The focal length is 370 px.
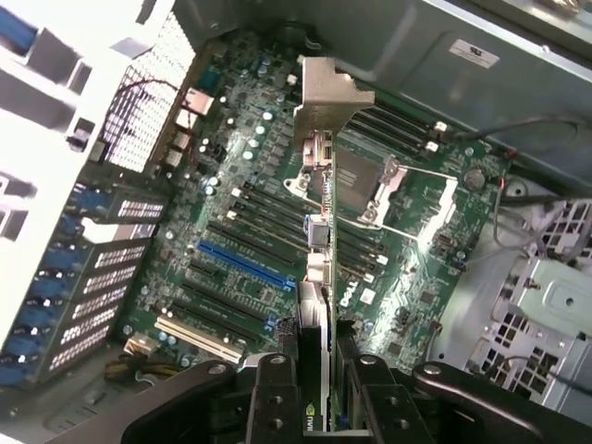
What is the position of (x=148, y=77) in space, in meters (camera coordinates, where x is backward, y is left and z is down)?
(-0.250, 0.102, -0.103)

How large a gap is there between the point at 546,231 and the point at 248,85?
32.7 centimetres

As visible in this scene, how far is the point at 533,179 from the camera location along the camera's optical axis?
37.0 centimetres

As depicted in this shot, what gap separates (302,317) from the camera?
0.468ft

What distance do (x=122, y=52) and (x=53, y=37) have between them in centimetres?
19.9

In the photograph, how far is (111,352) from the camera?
0.33 meters

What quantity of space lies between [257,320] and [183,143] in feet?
0.59

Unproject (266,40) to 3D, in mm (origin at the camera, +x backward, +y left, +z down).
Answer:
(-348, 27, -179)

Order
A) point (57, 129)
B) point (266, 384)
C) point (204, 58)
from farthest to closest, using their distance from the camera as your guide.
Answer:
point (57, 129) > point (204, 58) > point (266, 384)

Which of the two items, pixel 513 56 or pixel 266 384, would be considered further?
pixel 513 56

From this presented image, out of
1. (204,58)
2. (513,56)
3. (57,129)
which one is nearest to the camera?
(513,56)

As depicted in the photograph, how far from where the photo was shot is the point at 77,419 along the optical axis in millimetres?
241

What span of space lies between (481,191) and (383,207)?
0.10m

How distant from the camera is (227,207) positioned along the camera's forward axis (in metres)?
0.34

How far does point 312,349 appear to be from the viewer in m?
0.13

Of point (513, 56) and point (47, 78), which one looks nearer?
point (513, 56)

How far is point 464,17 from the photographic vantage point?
203 millimetres

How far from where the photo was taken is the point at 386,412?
79mm

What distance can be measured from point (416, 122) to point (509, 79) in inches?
3.98

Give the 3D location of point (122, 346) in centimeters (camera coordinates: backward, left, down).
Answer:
(-35.0, 16.7, 11.6)

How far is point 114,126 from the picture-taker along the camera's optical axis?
0.24 m

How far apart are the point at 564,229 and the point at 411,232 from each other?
0.14 m

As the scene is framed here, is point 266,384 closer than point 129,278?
Yes
